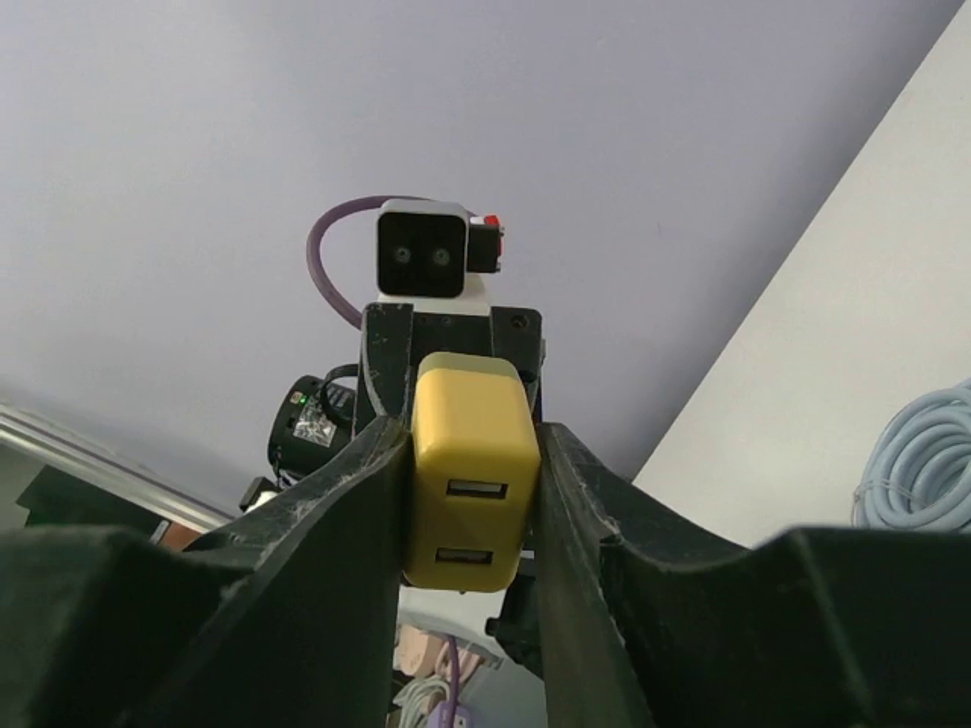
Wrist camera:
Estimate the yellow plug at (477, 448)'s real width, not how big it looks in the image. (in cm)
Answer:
2.4 cm
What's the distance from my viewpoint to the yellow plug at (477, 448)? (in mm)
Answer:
118 mm
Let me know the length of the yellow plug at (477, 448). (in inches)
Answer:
2.2 in
